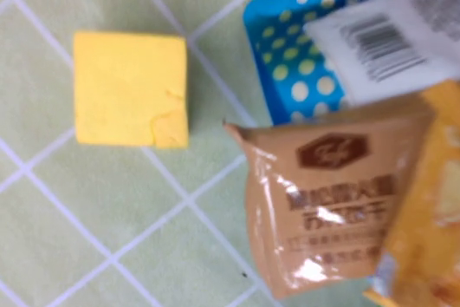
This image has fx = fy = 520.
The yellow block is approximately 3.5 centimetres in width.
Of the brown foil packet at pixel (x=325, y=209) and the green checked cloth, the more remote from the camera is the green checked cloth.
